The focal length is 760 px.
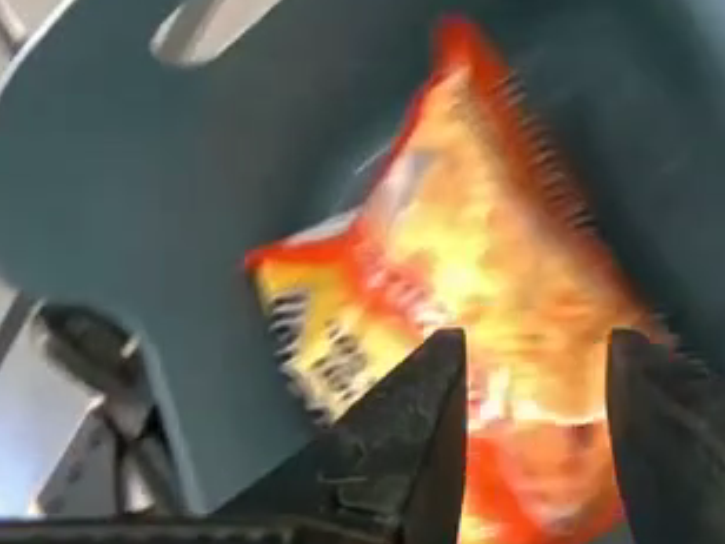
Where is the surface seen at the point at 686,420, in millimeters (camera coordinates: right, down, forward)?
(32, 15, 74)

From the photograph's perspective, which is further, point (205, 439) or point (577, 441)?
point (205, 439)

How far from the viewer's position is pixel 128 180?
0.737ft

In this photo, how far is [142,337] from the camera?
233 mm

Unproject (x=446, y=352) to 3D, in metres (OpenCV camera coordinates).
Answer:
(0.011, 0.010, 0.098)

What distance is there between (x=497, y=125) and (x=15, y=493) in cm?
191.3

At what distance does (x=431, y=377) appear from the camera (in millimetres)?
88

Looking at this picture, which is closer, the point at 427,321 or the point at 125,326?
the point at 427,321

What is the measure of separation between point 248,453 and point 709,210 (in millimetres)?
151

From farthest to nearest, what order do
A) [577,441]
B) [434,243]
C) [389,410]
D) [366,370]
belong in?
[366,370]
[434,243]
[577,441]
[389,410]

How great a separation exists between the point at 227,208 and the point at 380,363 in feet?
0.24

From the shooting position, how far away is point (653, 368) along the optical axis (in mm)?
87

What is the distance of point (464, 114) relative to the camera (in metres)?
0.18

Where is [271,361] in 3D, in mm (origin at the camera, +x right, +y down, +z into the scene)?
(-28, 28, 253)

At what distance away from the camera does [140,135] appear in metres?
0.22

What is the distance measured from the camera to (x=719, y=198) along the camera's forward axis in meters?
0.20

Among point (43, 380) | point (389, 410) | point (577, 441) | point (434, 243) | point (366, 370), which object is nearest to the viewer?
point (389, 410)

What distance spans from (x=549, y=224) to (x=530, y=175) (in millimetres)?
14

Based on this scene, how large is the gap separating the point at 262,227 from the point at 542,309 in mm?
114

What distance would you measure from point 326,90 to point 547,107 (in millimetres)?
69

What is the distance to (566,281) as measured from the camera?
0.17m

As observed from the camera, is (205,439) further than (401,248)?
Yes

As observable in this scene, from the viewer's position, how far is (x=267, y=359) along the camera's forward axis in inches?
9.95
